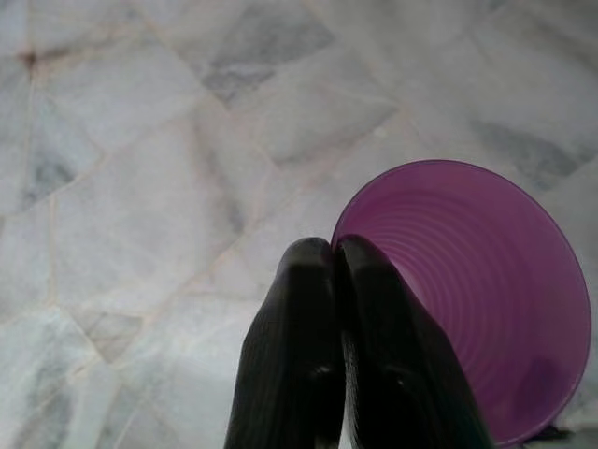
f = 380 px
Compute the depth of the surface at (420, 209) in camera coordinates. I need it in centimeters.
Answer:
The depth is 12.8 centimeters.
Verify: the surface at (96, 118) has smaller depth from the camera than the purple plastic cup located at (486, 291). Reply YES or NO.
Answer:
NO
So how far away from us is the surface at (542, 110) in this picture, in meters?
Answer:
I'd estimate 0.772 meters.
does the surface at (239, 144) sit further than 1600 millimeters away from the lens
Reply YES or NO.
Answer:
NO
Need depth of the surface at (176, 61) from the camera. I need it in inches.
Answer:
31.2 inches from the camera.
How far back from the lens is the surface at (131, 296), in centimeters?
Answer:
About 69.5 centimeters.
